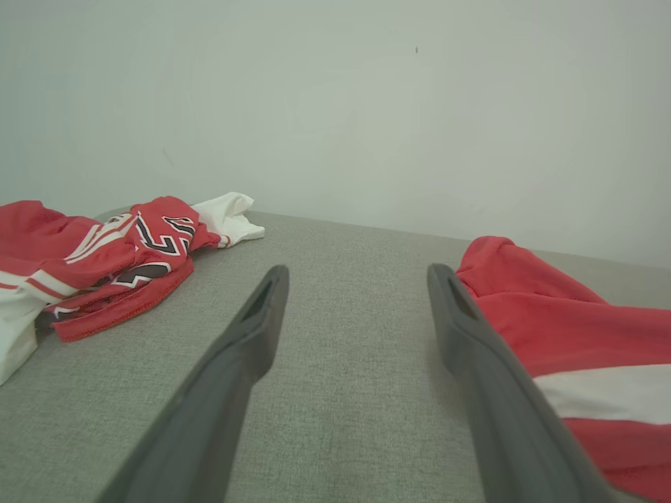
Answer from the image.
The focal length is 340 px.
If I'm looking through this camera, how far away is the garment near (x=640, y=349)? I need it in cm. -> The garment near (x=640, y=349) sits about 20.6 cm away.
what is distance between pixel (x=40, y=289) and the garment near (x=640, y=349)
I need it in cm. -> Estimated: 38.6 cm.
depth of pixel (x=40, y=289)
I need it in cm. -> It's 22.1 cm away.
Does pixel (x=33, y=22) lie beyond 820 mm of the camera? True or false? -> False.
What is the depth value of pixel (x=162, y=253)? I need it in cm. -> That's 29.2 cm.
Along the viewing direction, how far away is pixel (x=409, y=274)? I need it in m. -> 0.351 m from the camera.
